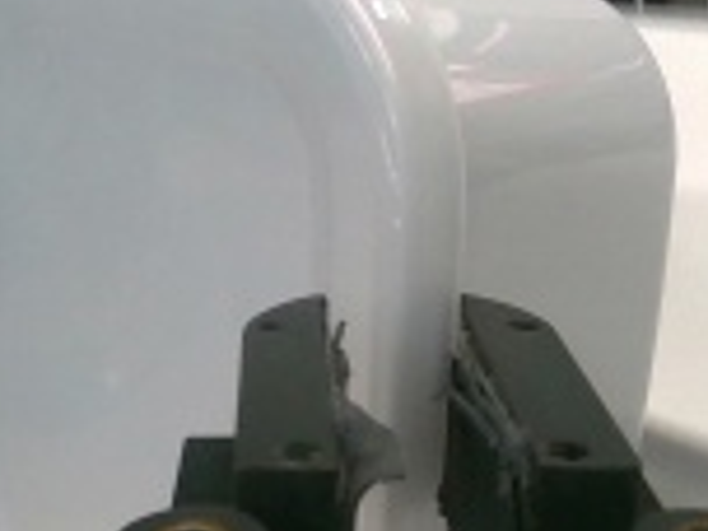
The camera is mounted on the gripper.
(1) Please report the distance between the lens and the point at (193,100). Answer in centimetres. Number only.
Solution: 12.9
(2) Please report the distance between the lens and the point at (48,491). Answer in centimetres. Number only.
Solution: 17.7
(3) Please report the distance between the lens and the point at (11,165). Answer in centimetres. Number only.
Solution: 16.9
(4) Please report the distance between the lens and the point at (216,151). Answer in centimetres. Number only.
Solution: 12.7
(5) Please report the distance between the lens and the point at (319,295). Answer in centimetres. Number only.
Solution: 10.9
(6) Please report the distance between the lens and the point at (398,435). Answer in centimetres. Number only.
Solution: 9.9
